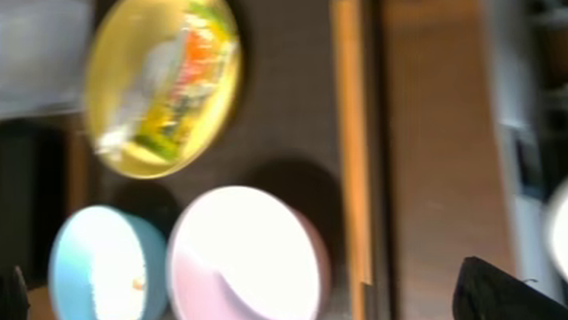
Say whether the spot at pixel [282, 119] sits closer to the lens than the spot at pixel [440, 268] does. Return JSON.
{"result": false}

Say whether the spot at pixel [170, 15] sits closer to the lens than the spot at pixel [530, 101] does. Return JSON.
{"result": false}

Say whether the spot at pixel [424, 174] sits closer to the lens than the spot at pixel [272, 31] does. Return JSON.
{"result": true}

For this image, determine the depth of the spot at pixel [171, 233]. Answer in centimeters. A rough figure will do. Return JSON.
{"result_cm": 41}

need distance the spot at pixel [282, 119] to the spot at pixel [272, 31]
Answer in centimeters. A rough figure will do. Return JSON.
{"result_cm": 7}

